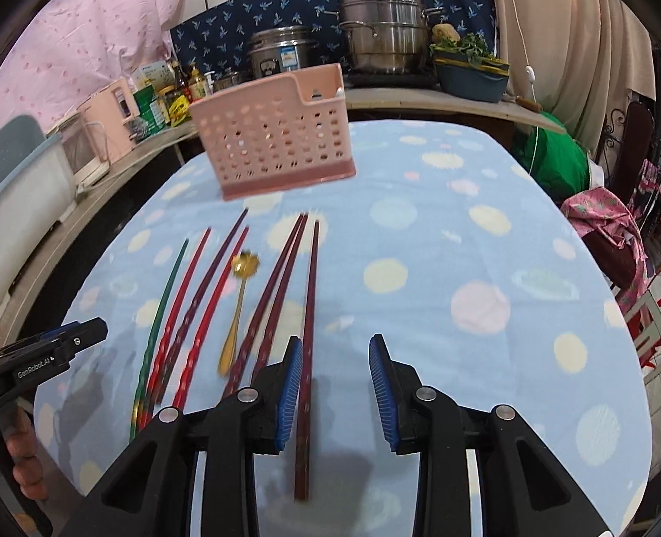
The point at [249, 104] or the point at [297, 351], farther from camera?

The point at [249, 104] is further.

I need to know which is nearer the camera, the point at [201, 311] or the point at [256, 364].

The point at [256, 364], by the look of it.

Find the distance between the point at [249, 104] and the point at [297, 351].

Around 27.3 cm.

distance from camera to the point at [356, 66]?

It's 67.7 cm away.

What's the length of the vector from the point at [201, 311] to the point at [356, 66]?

They're about 85.1 cm apart.

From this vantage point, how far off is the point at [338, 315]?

It's roughly 19.3 cm from the lens.

